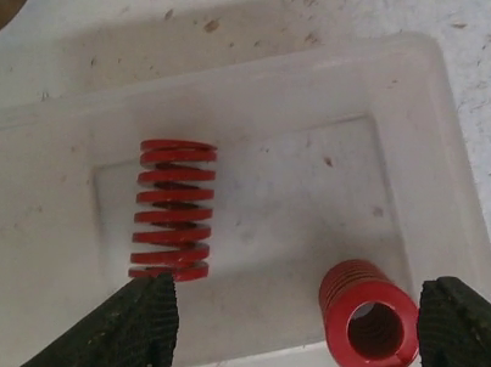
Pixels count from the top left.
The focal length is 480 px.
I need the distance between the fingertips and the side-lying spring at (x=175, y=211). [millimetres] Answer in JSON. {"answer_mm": 89}
